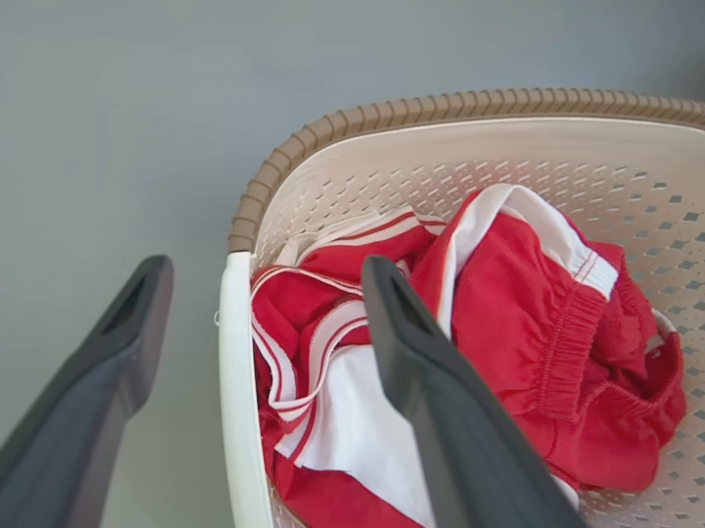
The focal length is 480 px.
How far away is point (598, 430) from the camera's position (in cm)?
27.1

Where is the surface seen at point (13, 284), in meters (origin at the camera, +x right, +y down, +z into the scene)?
(-0.213, 0.014, 0.266)

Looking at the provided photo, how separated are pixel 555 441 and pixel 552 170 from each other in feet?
0.46

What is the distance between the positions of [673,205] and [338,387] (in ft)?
0.69

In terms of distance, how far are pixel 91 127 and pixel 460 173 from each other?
0.766 ft

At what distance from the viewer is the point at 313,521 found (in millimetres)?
239

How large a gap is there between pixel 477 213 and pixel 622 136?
0.09 meters

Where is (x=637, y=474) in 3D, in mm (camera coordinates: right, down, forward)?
(148, 111, 285)

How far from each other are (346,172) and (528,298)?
0.10m

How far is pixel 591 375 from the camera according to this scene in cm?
25.8

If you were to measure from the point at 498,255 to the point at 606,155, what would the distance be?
0.09m

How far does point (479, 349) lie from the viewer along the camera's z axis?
23.4cm

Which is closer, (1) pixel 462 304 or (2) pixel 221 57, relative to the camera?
(1) pixel 462 304

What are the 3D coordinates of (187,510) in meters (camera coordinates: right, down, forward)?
(-0.092, 0.140, 0.259)

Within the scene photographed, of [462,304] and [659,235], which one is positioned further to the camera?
[659,235]

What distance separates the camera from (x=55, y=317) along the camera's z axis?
0.27 m

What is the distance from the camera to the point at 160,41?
0.30 metres

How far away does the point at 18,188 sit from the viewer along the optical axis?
0.27 meters

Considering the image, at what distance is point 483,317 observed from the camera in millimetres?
234

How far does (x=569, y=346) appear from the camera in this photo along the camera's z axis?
0.770ft
